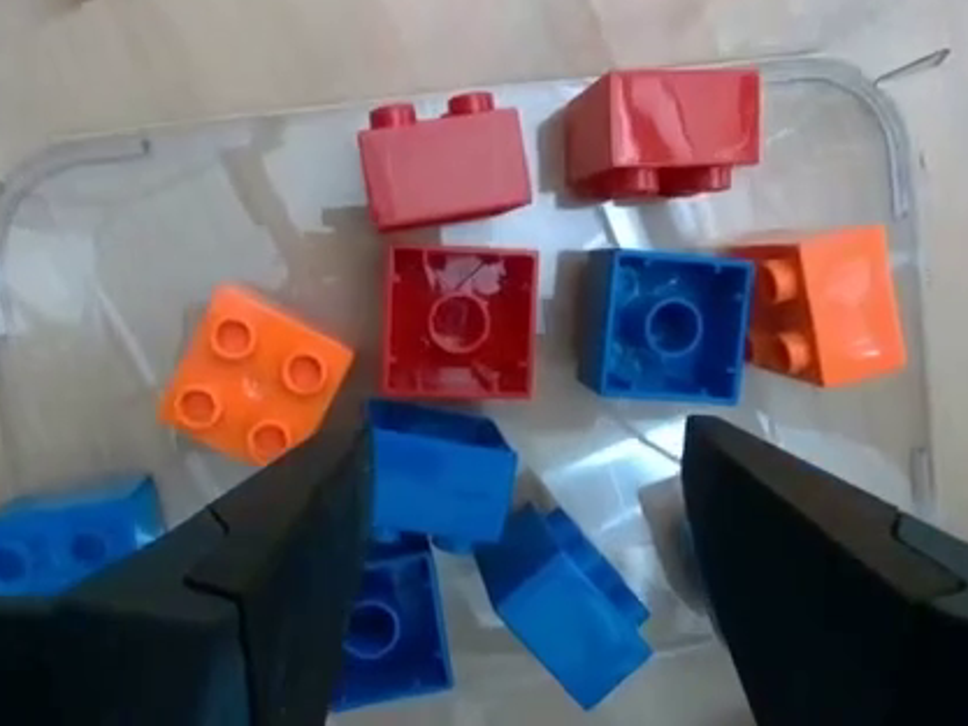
- Rotate the picture so its right edge becomes the top. Is the red block seen at 460,288 now above or below the small blue block seen at 667,300?
= below
- Would moving the gripper leftward in the image take it from the small blue block seen at 667,300 toward the red block seen at 460,288?
= yes
